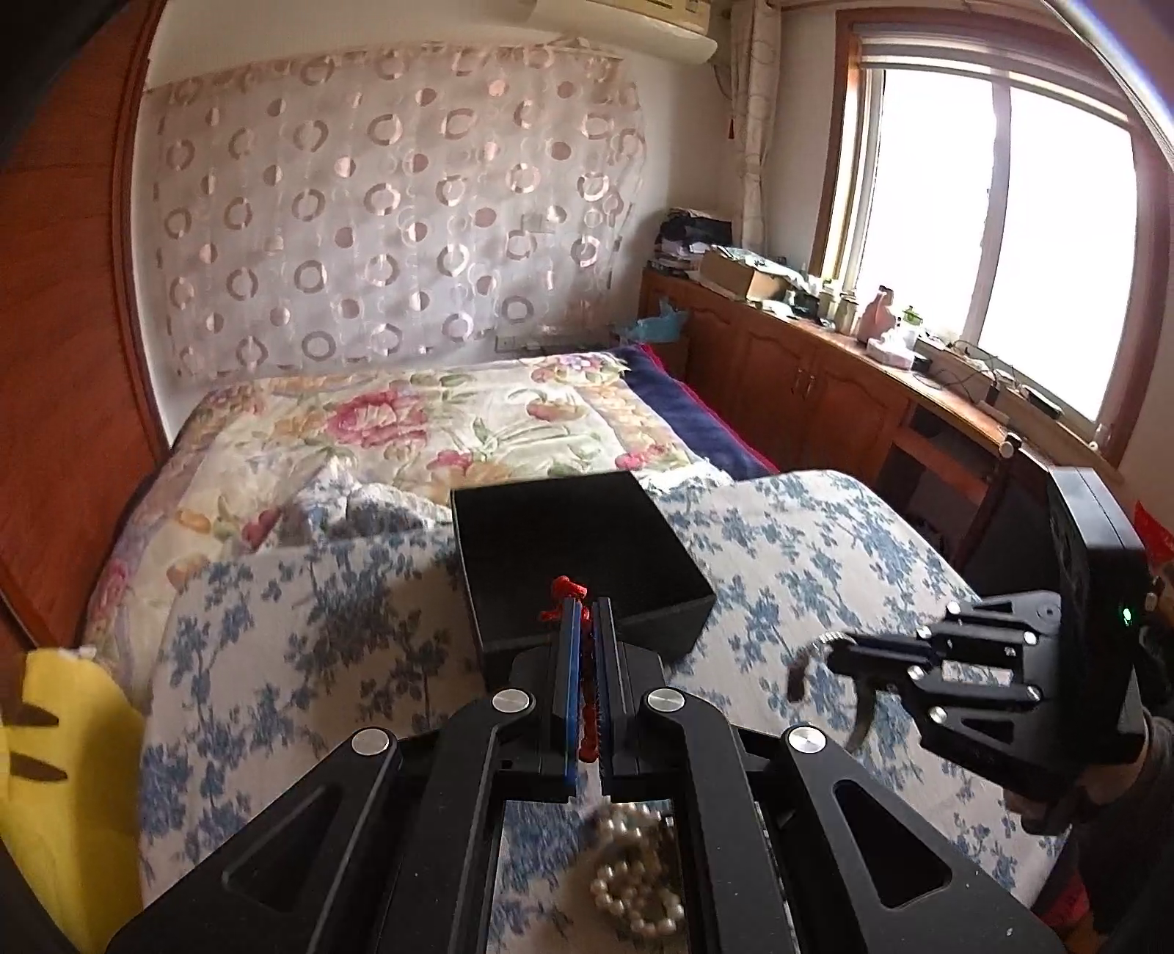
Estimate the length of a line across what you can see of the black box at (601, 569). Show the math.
Actual span ≈ 14.6 cm
Opposite edges: (464, 591), (689, 555)
Span in the image = √((689 − 464)² + (591 − 555)²) = 228 px
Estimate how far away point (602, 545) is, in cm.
32.8
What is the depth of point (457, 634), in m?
0.261
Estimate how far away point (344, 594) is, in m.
0.272
